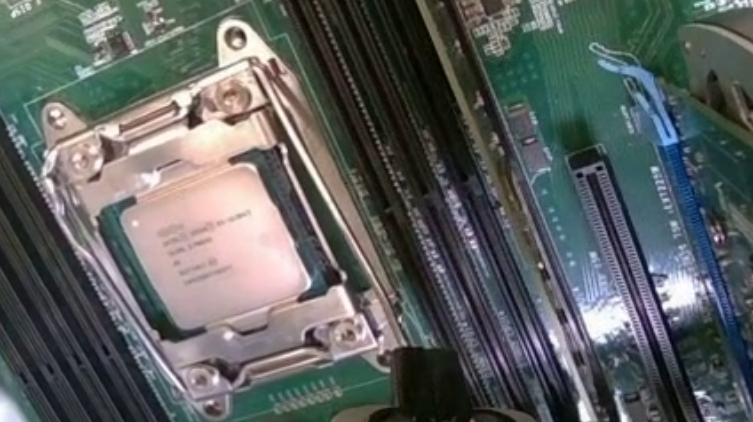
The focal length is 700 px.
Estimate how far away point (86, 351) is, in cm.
20.5
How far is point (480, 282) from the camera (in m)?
0.179
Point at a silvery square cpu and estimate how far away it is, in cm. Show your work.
Pixel: (217, 249)
Opposite edges: (182, 182), (246, 314)
Size in pixels = sqrt((246 - 182)^2 + (314 - 182)^2) = 147 px
Actual size ≈ 4.0 cm
Distance = focal length * actual size / size in pixels = 700 * 4.0 / 147 = 19.0 cm
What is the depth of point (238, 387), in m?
0.198
